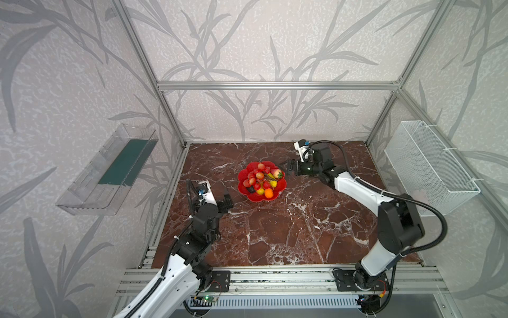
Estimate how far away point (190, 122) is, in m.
1.16
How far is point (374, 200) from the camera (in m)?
0.51
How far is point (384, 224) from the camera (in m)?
0.48
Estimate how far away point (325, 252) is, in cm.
82.8
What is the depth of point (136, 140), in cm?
79.5
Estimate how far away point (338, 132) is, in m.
1.24
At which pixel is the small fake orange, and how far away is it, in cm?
(268, 192), 95.7 cm
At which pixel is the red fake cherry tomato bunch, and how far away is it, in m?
(257, 179), 0.955 m
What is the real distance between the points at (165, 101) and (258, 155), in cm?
57.9
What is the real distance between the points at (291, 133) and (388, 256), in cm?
82.5
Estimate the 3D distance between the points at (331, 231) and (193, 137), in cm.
97.0
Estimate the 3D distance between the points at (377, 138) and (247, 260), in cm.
101.4
